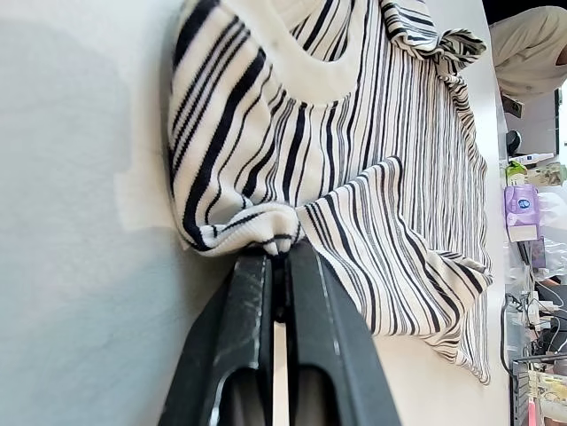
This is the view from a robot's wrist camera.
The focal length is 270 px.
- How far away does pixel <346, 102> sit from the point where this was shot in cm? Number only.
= 14.8
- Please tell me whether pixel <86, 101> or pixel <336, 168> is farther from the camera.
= pixel <336, 168>
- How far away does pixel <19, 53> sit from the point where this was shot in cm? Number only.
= 6.1
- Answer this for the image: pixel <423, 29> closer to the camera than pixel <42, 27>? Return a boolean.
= False
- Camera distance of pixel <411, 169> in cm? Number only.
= 21.5
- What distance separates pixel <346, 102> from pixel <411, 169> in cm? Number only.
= 9.8
